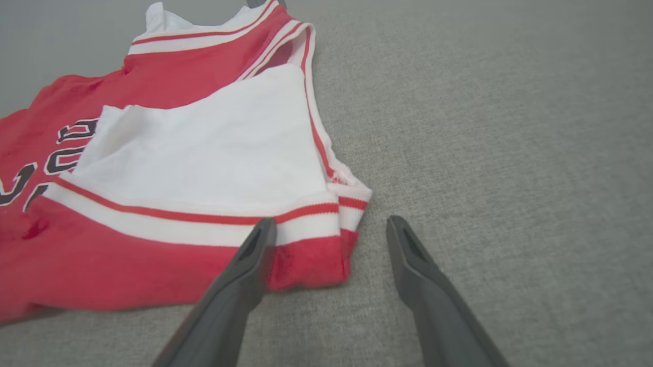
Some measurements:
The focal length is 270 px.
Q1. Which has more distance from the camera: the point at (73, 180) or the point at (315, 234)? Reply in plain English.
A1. The point at (73, 180) is further away.

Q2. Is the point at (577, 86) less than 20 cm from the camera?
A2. yes

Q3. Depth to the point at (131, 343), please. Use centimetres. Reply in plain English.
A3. It's about 9.8 cm away.

